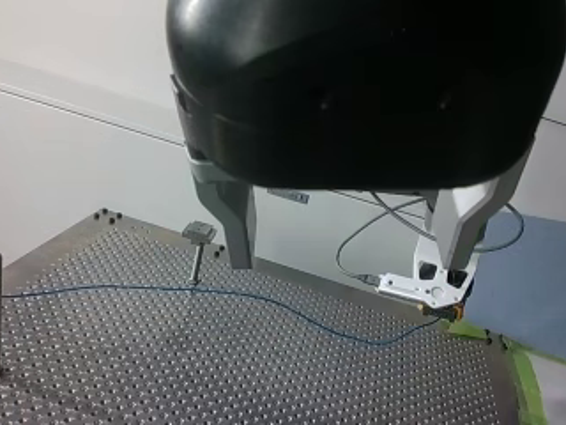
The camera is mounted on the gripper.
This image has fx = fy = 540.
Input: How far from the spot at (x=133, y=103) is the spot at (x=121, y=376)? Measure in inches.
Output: approx 47.1 inches
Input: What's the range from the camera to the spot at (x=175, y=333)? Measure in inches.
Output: Estimated at 30.6 inches.
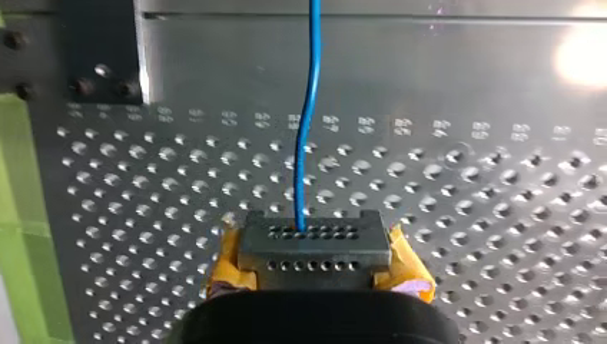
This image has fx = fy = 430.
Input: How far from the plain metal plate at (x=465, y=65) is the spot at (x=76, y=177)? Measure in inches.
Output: approx 9.7 inches
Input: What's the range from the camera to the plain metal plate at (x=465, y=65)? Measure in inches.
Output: Estimated at 8.7 inches.
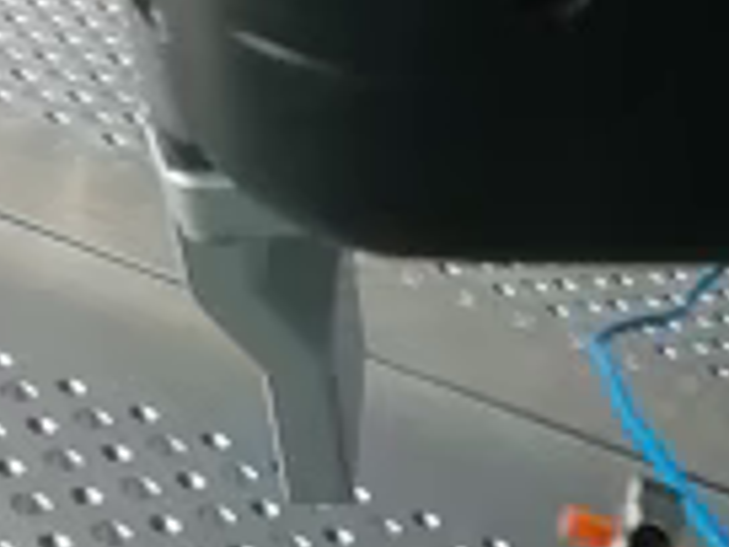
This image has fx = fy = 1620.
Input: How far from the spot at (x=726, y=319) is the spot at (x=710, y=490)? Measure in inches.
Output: approx 4.5 inches
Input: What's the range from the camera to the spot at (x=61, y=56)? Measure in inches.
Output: Estimated at 23.8 inches.
